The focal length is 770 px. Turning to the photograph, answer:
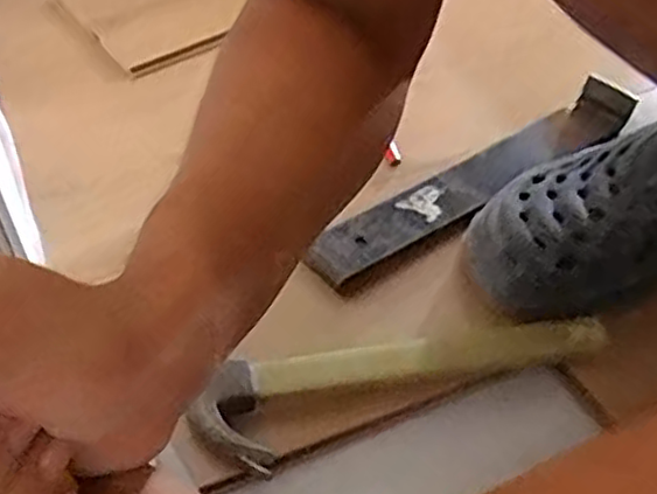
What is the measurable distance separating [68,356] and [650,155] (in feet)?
1.486

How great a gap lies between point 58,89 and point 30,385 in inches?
24.07

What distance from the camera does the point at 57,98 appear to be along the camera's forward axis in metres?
0.736

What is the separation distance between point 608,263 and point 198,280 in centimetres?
35.6

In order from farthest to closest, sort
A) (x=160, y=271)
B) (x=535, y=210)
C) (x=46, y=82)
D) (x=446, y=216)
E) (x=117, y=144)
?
1. (x=46, y=82)
2. (x=117, y=144)
3. (x=446, y=216)
4. (x=535, y=210)
5. (x=160, y=271)

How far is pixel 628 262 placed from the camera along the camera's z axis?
1.750 ft

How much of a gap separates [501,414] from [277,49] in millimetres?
272

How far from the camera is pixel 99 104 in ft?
2.398

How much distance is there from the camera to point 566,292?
53.4 centimetres

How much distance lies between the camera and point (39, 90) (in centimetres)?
74.6

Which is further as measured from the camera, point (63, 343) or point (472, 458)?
point (472, 458)

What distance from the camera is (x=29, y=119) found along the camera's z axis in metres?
0.711

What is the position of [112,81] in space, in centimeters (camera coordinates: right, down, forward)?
(-21.4, -16.4, 75.6)

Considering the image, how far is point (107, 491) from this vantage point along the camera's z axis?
0.247 m

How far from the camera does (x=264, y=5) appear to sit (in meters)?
0.378

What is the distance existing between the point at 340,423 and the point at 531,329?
146 mm

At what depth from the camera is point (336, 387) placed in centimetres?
50.0

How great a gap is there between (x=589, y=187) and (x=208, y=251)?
0.360m

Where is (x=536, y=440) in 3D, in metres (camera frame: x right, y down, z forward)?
(0.128, 0.121, 0.484)

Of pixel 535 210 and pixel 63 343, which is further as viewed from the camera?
pixel 535 210

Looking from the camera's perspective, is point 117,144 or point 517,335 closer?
point 517,335

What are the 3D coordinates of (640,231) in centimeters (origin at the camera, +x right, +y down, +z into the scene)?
(20.1, -0.8, 53.1)

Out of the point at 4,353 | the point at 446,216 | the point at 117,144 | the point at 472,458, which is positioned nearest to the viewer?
the point at 4,353
